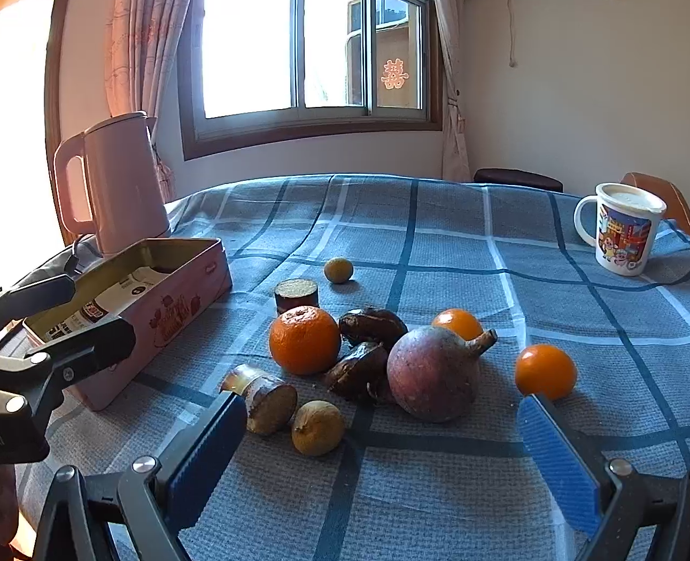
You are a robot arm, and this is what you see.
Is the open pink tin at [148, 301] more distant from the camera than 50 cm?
no
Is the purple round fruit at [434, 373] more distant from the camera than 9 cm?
yes
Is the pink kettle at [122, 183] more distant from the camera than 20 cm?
yes
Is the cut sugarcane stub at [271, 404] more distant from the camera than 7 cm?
yes
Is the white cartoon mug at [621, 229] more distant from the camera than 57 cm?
no
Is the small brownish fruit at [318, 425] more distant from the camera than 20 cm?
no
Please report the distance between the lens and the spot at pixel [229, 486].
around 13.3 cm
